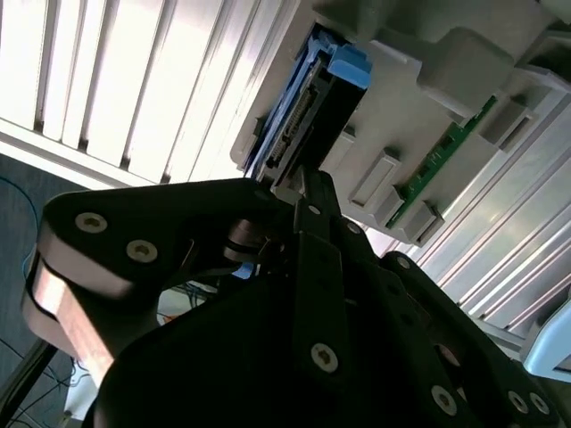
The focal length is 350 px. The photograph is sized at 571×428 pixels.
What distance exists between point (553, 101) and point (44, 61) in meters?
0.42

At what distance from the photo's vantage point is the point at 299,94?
0.488 ft

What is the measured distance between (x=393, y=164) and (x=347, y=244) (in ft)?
0.68

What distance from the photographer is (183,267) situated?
3.83 inches

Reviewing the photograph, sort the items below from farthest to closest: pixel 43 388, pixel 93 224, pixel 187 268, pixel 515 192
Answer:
1. pixel 43 388
2. pixel 515 192
3. pixel 187 268
4. pixel 93 224

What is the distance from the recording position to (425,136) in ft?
0.99

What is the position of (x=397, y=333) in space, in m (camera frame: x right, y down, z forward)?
(0.025, 0.027, 0.079)

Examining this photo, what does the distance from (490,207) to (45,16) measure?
419 mm

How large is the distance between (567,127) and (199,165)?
32.7cm

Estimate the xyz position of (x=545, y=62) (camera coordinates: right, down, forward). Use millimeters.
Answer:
(191, -109, 255)

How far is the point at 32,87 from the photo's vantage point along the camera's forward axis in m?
0.30

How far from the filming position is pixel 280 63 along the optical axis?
0.906 feet

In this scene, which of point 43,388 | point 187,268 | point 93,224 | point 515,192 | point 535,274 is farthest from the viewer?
point 43,388

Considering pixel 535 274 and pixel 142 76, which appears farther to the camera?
pixel 535 274

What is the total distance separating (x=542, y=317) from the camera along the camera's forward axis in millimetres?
421

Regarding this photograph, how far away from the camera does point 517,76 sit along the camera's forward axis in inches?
10.74

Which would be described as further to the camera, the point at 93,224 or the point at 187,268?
the point at 187,268

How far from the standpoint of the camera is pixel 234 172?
33.4cm

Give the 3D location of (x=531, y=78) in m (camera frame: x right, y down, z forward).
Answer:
(0.188, -0.102, 0.266)

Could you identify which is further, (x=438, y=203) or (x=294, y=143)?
(x=438, y=203)

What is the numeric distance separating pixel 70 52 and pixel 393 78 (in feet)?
0.85

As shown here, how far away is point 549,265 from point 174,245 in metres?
0.43

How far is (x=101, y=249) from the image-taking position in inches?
2.84
